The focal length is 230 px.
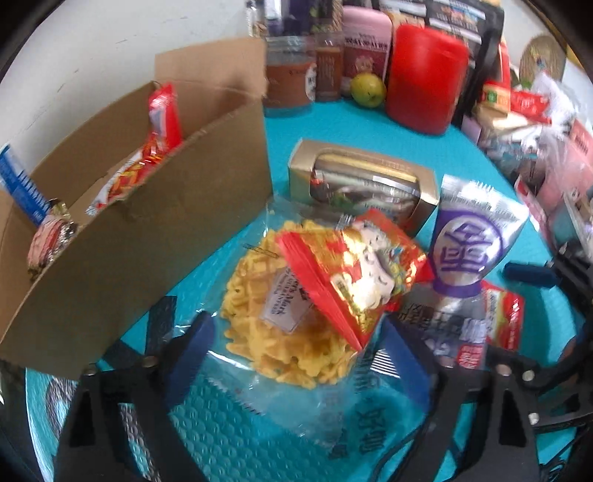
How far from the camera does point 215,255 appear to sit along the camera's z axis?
0.153 metres

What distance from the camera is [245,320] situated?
11.1 centimetres

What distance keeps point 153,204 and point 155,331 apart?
3.48 inches

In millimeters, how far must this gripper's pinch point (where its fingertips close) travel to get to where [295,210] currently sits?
69

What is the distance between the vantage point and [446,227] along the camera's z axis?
0.347ft

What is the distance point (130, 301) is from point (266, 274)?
0.089 metres

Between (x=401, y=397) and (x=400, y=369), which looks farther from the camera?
(x=401, y=397)

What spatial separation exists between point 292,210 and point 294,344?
0.094 metres

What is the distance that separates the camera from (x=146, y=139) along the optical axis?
240mm

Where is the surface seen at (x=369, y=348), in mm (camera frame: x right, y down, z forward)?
(43, 57, 119)

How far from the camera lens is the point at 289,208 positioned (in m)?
0.163

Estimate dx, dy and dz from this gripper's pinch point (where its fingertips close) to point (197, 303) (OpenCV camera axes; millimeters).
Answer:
(-63, -1, 4)

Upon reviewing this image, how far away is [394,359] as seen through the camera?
8.5cm

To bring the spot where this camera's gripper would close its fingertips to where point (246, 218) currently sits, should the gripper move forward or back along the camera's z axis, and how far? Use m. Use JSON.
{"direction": "forward", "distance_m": 0.030}

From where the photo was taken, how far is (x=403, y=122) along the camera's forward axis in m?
0.247

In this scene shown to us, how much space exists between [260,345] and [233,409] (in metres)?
0.046

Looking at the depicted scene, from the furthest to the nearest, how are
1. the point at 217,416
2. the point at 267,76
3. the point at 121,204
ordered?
the point at 267,76, the point at 217,416, the point at 121,204

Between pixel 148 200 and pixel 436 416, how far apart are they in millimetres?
131

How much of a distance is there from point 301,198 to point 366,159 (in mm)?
52

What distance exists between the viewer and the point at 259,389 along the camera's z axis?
0.106 metres

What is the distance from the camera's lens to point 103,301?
90 mm

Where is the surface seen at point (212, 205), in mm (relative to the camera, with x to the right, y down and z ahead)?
(-48, -26, 123)

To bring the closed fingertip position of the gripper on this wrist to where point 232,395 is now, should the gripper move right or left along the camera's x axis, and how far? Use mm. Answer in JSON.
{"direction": "left", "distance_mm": 35}

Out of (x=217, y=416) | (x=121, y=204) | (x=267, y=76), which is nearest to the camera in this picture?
(x=121, y=204)

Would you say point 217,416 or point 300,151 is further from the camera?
point 300,151

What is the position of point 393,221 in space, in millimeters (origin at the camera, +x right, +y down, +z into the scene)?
(65, -20, 141)

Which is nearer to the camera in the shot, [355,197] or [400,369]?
[400,369]
